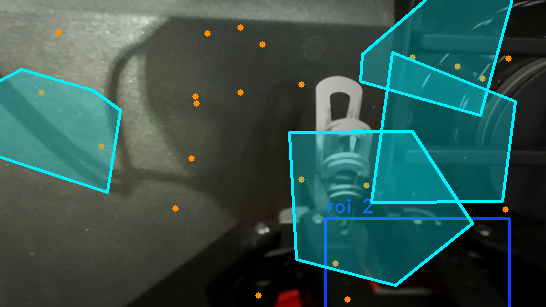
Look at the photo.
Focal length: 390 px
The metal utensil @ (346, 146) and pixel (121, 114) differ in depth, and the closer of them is the metal utensil @ (346, 146).
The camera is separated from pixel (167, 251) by 22.6 centimetres.
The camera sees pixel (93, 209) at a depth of 21.5 centimetres.
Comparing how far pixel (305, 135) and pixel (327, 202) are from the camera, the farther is pixel (305, 135).
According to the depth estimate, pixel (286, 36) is 19.7 centimetres from the camera.
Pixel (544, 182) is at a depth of 25.9 centimetres.
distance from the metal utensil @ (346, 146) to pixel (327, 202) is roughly 3.7 centimetres
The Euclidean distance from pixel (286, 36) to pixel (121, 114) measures 9.2 centimetres.
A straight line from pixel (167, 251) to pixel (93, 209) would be 4.6 centimetres long.
